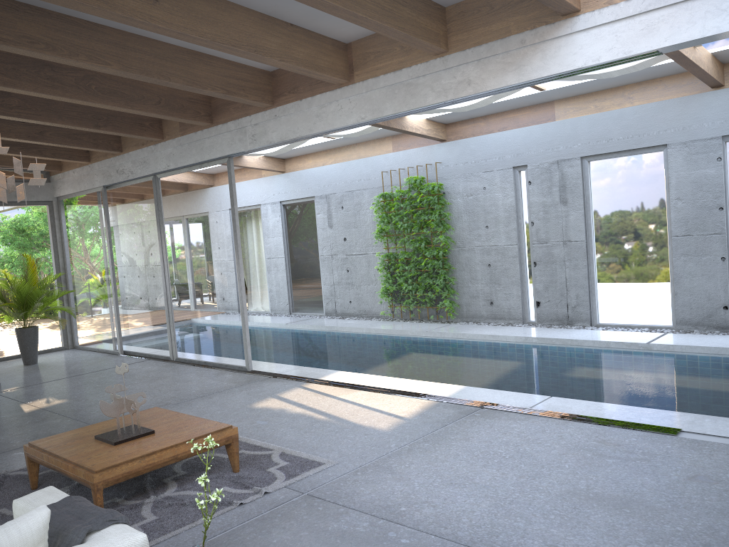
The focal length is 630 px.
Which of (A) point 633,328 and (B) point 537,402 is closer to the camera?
(B) point 537,402

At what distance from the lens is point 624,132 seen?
28.5ft

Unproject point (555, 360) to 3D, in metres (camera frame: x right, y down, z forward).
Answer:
(2.29, 1.05, 7.58)

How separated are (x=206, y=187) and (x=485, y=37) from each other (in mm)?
4468

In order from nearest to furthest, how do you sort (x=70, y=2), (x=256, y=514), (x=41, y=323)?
1. (x=256, y=514)
2. (x=70, y=2)
3. (x=41, y=323)

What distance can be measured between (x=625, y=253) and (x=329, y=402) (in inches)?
199

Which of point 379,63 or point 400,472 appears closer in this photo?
point 400,472

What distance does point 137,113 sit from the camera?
7.21m

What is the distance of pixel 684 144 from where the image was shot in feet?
26.9

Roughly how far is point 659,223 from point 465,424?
4984 millimetres

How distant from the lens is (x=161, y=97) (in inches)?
288

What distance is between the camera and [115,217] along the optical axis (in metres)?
10.1

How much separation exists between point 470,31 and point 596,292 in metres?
5.22

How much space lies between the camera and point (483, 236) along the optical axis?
10.3 metres

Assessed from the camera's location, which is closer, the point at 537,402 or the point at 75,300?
the point at 537,402

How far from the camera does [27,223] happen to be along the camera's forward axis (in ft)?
36.1

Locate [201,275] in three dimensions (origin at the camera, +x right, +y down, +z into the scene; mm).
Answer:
(-2233, 24, 8630)

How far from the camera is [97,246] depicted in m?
10.4

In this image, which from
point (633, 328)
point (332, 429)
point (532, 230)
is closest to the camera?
point (332, 429)

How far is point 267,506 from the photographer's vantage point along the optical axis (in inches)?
154

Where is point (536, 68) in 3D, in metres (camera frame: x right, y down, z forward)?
(1.35, -1.60, 4.95)

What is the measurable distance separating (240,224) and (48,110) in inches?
291

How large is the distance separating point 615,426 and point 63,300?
986 cm
